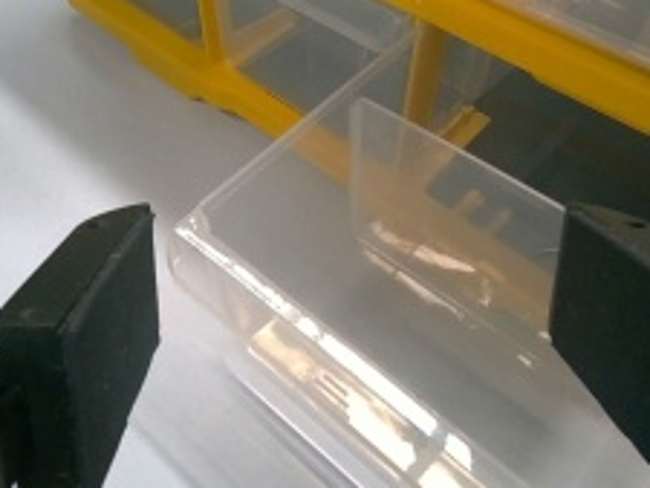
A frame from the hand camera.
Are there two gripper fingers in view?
Yes, there is one on the left and one on the right.
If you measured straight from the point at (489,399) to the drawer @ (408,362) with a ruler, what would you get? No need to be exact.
About 3 cm.
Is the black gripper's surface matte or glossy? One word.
Matte
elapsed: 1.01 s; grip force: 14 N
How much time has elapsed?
1.01 s
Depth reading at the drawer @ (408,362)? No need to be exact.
I'd say 25 cm.
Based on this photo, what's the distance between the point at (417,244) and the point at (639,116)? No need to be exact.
Approximately 9 cm.
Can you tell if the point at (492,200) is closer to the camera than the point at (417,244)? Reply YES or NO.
YES
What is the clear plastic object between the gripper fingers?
an open drawer
